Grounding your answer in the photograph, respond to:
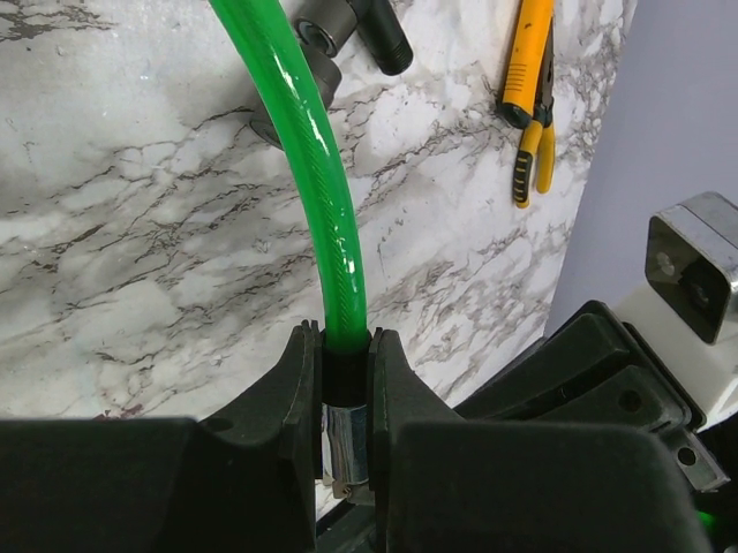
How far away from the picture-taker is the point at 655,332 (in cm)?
18.5

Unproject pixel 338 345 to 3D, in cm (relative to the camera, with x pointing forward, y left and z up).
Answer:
(12.2, 0.9, -1.7)

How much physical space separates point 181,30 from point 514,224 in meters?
0.374

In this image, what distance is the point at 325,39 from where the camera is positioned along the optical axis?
20.4 cm

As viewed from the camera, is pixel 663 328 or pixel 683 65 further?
pixel 683 65

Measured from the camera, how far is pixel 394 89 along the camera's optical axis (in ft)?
0.900

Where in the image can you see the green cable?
(329, 173)

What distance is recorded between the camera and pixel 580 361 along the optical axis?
18.1cm

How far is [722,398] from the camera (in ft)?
0.530

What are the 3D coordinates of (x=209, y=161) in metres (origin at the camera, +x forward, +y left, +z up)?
(0.206, 0.075, 0.055)

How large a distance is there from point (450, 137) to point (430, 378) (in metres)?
0.242

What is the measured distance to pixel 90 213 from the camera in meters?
0.177

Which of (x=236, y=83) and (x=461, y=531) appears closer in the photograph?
(x=461, y=531)

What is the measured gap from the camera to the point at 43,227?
0.167 metres

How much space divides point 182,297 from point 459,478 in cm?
21.4

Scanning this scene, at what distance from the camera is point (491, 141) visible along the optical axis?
14.89 inches

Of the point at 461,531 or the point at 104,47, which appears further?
the point at 104,47

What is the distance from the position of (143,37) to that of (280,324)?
163mm
